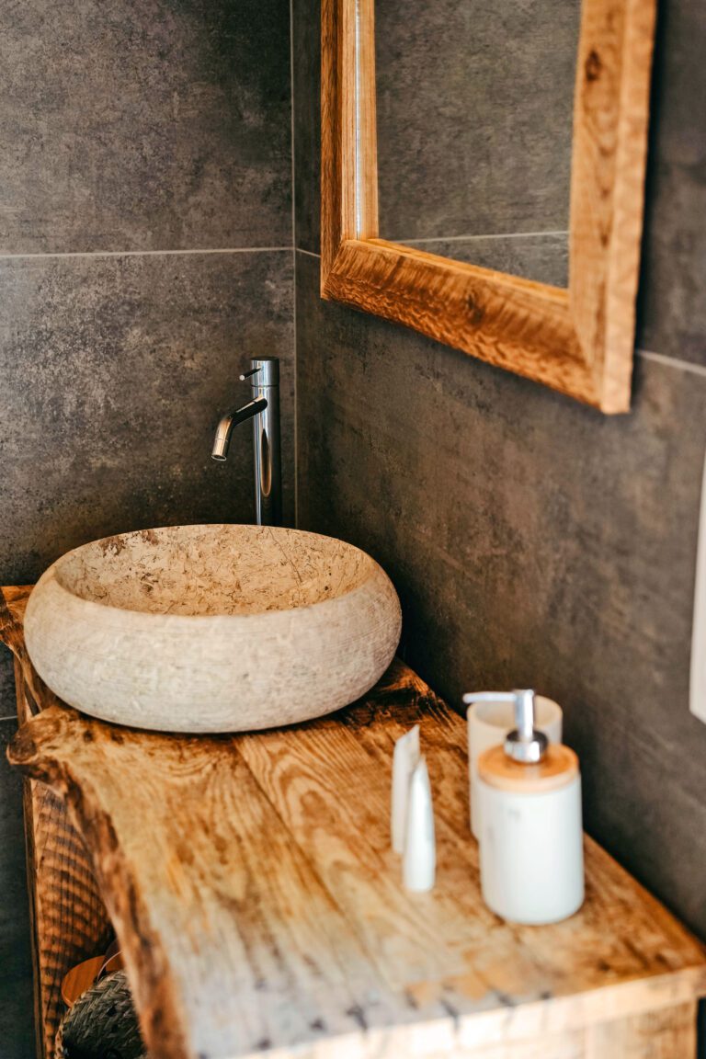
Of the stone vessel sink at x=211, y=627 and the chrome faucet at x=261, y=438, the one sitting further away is the chrome faucet.
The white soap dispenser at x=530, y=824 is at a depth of 4.3ft.
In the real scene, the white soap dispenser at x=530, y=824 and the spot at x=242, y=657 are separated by 1.1ft, point to point.
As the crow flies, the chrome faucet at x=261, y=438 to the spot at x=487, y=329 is 1.7ft.
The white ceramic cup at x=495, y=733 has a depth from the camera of 4.6ft.
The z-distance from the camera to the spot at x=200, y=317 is 6.9ft.
